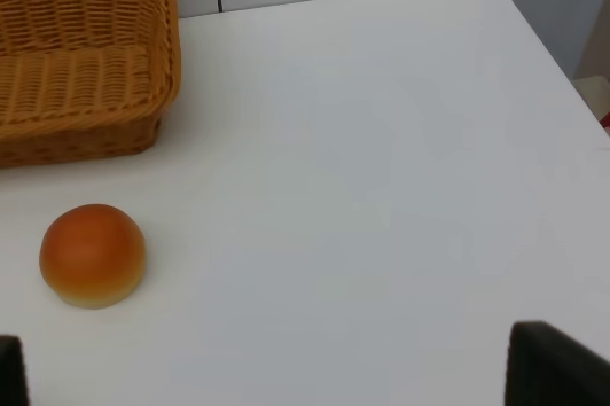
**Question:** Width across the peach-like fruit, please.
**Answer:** ~6.5 centimeters.

